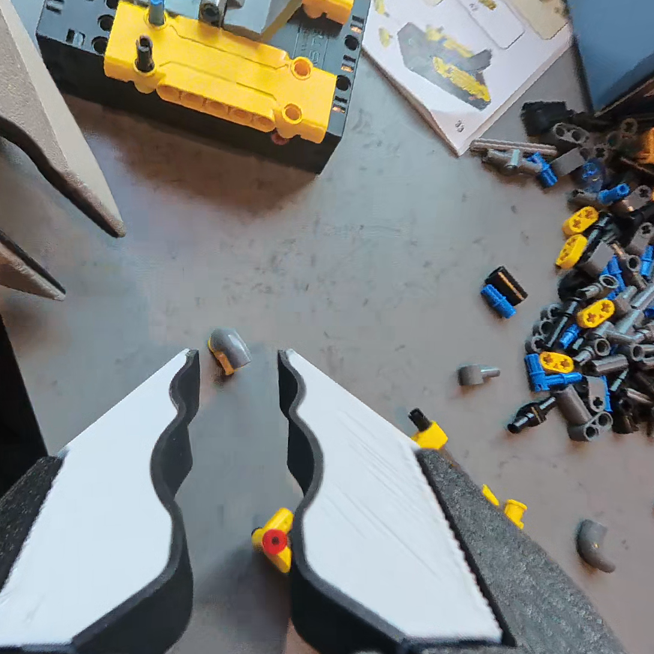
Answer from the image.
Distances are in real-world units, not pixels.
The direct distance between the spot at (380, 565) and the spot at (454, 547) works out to 1.3 centimeters.
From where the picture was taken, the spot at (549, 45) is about 26.2 centimeters away.
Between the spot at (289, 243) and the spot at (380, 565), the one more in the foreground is the spot at (380, 565).
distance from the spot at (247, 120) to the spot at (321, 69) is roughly 3.7 centimeters
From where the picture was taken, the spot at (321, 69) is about 18.9 centimeters away.
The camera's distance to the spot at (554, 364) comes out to 22.0 centimeters.
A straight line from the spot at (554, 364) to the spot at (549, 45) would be 14.5 centimeters long.
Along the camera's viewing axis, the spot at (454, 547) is 7.6 centimeters out.
